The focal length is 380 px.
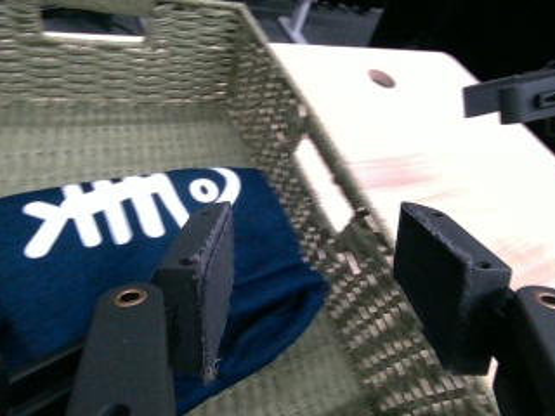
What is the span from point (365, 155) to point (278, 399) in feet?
1.006

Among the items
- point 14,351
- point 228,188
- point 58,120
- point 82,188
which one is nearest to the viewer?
point 14,351

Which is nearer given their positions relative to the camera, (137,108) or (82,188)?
(82,188)

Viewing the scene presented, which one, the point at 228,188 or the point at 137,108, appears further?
the point at 137,108

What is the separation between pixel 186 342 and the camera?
7.5cm

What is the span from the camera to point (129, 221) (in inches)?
9.73

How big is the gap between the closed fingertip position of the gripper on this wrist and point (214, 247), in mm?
39

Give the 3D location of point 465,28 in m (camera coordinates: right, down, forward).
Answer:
(0.779, -0.743, 1.537)

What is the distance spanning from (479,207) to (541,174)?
0.192 m

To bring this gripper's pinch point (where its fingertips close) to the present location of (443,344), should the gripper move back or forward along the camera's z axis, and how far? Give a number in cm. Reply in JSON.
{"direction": "back", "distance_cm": 3.3}

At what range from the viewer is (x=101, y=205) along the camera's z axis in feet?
0.822

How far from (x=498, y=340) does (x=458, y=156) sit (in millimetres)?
520

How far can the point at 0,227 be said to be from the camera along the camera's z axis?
226 millimetres

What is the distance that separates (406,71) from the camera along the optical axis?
64.5 centimetres

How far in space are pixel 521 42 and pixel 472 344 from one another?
65.86 inches

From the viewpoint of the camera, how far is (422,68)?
67.4cm

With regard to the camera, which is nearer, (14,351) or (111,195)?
(14,351)

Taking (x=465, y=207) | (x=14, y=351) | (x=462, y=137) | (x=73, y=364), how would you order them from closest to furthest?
1. (x=73, y=364)
2. (x=14, y=351)
3. (x=465, y=207)
4. (x=462, y=137)

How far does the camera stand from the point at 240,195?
303 mm

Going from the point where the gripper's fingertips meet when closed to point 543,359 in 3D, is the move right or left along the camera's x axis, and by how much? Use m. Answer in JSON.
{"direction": "right", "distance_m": 0.027}

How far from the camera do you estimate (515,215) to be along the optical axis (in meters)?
0.491

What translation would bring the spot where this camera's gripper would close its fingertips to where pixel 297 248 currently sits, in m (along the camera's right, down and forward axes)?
(0.004, 0.023, 0.172)

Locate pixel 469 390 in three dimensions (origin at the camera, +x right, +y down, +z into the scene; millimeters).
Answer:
(103, 98, 199)

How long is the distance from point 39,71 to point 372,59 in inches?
19.48

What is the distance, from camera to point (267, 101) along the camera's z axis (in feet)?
1.100

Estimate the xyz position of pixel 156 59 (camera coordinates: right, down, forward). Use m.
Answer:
(-0.116, -0.143, 0.363)

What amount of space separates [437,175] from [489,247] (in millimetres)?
110
